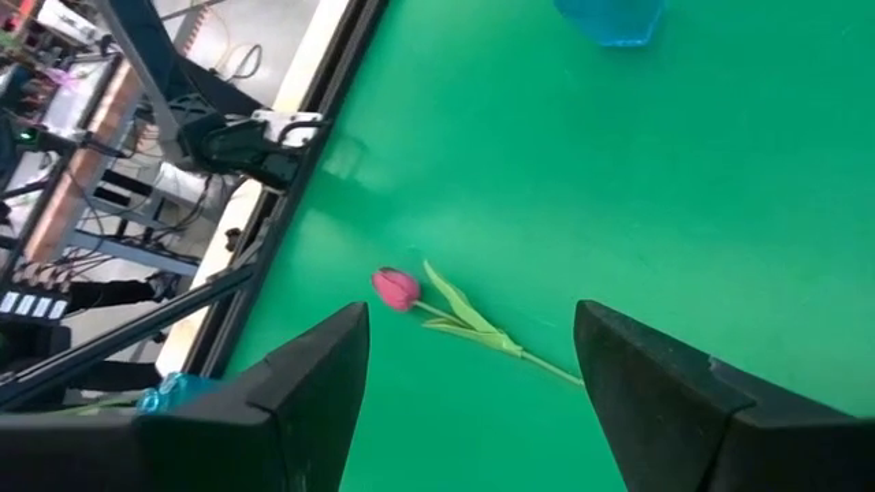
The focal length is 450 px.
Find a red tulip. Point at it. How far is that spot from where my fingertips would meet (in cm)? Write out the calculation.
Where the fingertips would meet: at (478, 318), depth ~ 10.9 cm
Red tulip: at (397, 286), depth ~ 39.4 cm
Ahead = object depth - fingertip depth = 39.4 - 10.9 = 28.5 cm
Right of the fingertips ~ -4.5 cm
Down from the fingertips ~ 2.0 cm
Distance = sqrt(ahead**2 + right**2 + down**2) = sqrt(28.5**2 + (-4.5)**2 + 2.0**2) = 28.9 cm
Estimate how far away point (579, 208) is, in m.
0.348
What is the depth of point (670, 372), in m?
0.071
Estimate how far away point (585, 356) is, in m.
0.103
